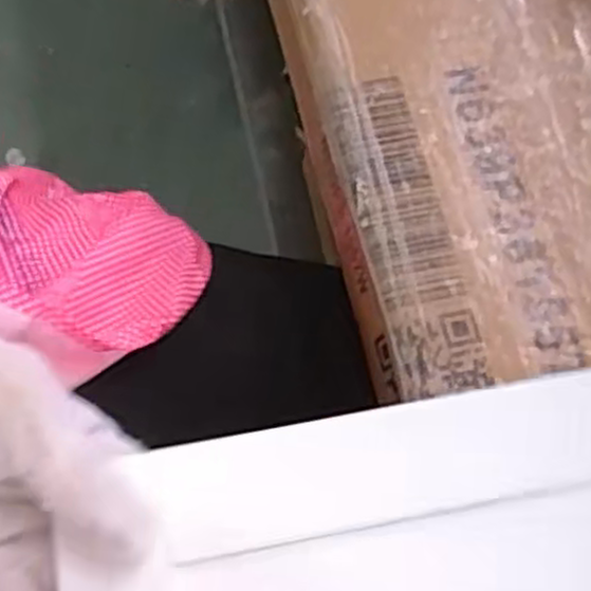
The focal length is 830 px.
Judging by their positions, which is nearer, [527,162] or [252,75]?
[527,162]

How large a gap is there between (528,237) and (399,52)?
0.098 metres

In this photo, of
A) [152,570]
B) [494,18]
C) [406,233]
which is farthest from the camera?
[494,18]

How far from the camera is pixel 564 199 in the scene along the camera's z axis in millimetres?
355

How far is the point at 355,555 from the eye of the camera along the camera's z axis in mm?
281

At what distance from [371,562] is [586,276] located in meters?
0.146

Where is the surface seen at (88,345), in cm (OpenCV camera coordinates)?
(-8.5, 2.1, 33.4)

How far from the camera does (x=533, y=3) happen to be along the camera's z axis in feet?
1.279

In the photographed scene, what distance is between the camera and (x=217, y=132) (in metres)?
1.190

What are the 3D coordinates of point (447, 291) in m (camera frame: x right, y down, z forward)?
(0.059, -0.001, 0.336)

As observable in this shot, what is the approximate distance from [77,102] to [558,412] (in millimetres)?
1073

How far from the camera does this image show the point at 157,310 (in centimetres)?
36.8

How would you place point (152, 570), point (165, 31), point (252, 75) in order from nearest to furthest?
point (152, 570) < point (252, 75) < point (165, 31)

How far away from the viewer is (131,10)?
4.045 feet

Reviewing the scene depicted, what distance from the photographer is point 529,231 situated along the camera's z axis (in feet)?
1.142

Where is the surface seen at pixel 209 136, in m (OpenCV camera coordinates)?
(-0.124, -0.221, 1.197)

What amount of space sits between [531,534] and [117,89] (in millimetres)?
1071

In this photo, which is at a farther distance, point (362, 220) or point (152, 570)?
point (362, 220)

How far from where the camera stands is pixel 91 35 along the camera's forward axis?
124.1 centimetres

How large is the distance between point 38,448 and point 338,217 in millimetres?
164

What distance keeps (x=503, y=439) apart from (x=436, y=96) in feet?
0.494

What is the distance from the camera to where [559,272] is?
1.126 ft
